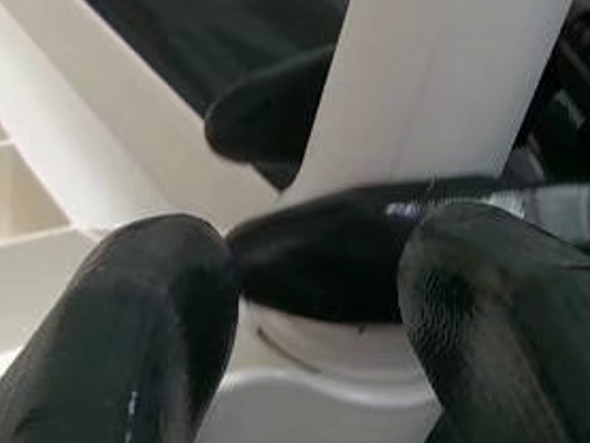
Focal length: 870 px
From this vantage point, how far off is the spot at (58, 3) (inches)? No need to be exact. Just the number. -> 10
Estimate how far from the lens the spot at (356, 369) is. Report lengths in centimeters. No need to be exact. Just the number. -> 17
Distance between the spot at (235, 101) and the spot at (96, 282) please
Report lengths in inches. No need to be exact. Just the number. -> 4
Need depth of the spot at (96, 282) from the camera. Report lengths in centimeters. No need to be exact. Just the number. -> 8
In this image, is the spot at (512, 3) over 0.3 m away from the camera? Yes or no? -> no
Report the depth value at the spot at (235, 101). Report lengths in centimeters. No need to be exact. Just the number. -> 18
